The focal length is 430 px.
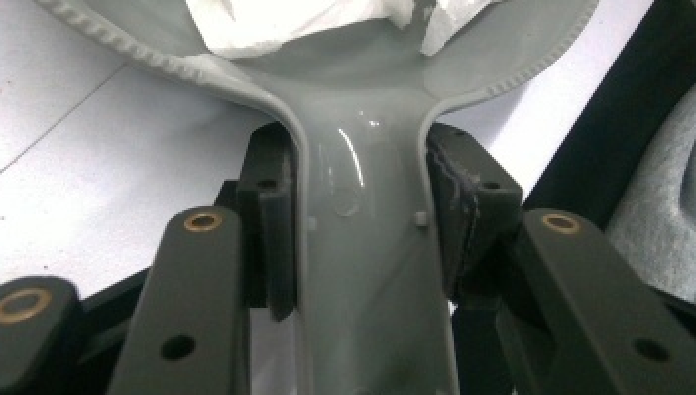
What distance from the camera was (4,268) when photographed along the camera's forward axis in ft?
0.281

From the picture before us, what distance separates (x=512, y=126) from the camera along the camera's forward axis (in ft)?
0.446

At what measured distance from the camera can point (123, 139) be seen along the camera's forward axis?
97mm

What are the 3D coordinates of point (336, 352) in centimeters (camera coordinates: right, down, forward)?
(-0.2, 2.8, 7.9)

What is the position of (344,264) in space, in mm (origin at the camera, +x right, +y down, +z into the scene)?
(-1, 13, 85)

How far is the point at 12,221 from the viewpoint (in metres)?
0.087

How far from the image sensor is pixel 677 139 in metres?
0.230

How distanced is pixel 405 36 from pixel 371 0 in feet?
0.042

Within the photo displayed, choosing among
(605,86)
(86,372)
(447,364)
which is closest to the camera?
(86,372)

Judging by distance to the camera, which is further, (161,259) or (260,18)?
(260,18)

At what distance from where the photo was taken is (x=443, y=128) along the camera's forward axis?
0.343 feet

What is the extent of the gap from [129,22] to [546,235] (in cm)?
9.5

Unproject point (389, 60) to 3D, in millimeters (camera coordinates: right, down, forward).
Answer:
(11, -35, 112)

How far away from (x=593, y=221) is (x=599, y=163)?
0.033m

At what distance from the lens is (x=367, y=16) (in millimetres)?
110

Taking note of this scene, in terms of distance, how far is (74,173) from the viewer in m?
0.092

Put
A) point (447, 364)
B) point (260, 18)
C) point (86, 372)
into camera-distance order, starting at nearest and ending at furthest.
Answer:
point (86, 372) < point (447, 364) < point (260, 18)

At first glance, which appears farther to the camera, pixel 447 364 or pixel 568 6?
pixel 568 6

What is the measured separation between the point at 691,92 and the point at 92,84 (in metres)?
0.297

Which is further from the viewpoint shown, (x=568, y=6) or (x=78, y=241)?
(x=568, y=6)

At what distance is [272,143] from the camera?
9.5 centimetres

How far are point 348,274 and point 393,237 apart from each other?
0.040 feet
